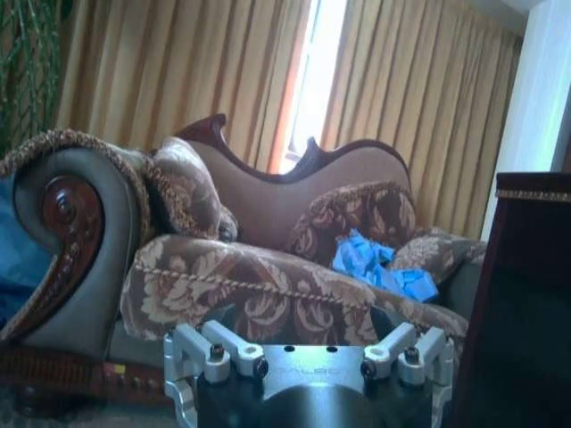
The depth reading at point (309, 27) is 2.6 m.
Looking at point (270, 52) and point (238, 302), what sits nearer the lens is point (238, 302).
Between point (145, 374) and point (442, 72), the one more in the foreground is point (145, 374).
